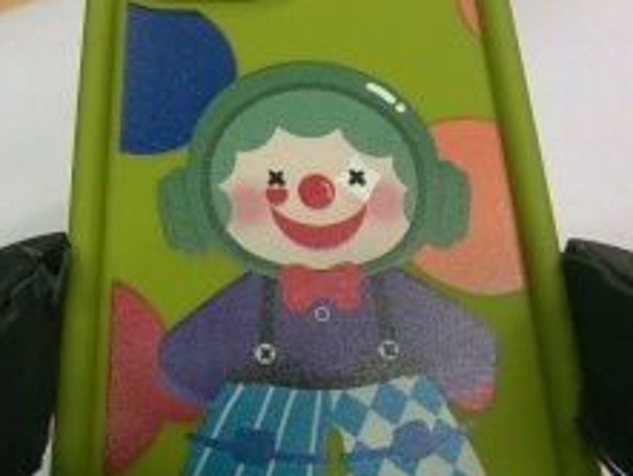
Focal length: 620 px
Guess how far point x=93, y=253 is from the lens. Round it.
0.08 m or so.
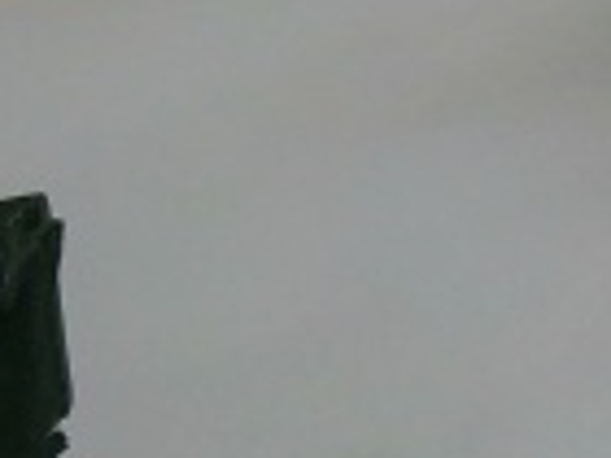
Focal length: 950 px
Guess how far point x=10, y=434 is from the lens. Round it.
0.08 m or so.
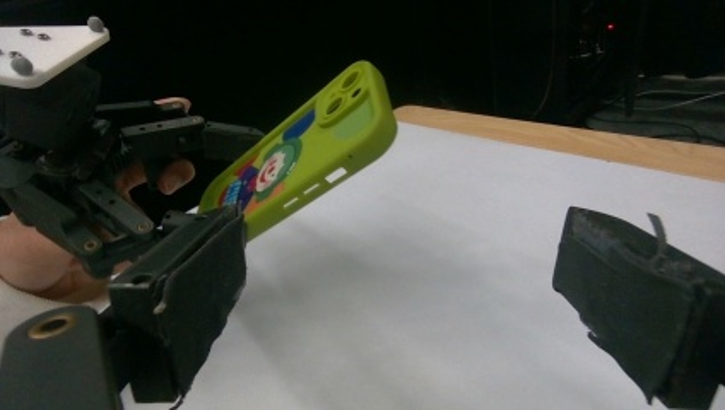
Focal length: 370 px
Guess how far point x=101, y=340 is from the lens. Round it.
0.05 m or so.
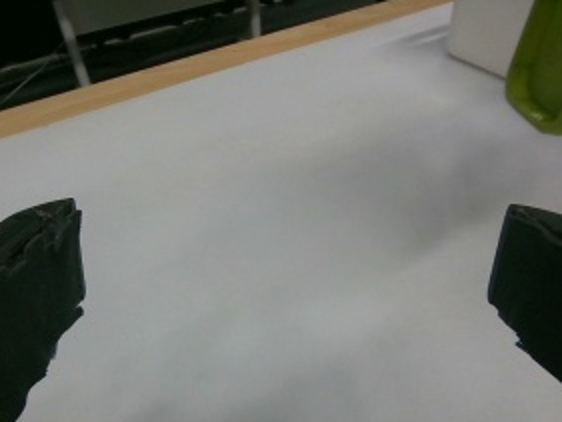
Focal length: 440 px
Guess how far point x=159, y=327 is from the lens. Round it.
0.22 m or so.
